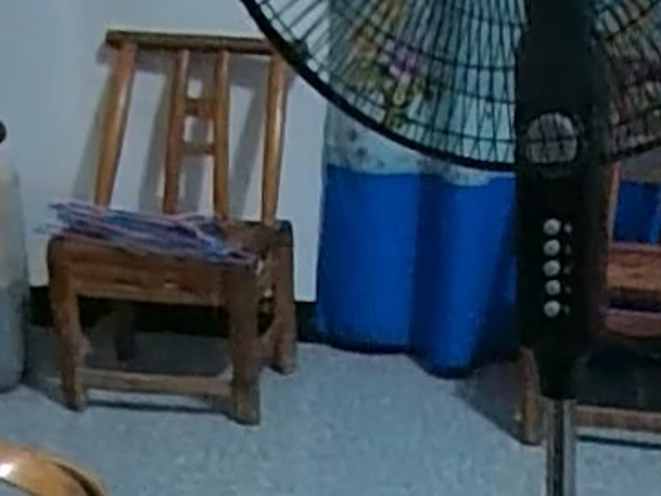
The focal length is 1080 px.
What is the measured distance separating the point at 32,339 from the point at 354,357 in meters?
0.580

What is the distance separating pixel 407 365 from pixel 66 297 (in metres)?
0.609

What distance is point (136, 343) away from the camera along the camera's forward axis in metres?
2.089

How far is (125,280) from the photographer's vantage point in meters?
1.704

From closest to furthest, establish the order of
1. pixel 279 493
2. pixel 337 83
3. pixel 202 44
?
1. pixel 337 83
2. pixel 279 493
3. pixel 202 44

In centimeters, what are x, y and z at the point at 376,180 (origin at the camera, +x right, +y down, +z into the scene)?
(8.0, -11.6, 187.3)

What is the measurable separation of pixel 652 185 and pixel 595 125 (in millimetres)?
1129

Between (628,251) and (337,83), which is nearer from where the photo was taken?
(337,83)

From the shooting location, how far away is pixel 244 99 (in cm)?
184.6

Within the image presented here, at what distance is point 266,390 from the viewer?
184.1 cm

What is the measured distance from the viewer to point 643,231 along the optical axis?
1.849 metres

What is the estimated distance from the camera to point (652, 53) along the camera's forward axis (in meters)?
0.667

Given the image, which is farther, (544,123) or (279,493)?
(279,493)

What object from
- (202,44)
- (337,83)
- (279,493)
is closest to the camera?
(337,83)

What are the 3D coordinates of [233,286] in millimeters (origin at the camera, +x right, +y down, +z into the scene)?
(-148, 60, 1690)

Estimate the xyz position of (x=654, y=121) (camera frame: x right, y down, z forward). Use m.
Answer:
(0.214, -0.084, 0.702)

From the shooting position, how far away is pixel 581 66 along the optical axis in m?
0.725

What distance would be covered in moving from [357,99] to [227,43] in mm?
1020

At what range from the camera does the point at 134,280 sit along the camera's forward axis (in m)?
1.693

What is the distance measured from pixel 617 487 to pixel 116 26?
109.9cm

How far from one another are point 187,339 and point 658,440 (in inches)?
34.77

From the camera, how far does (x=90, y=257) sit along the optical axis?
1.723 metres
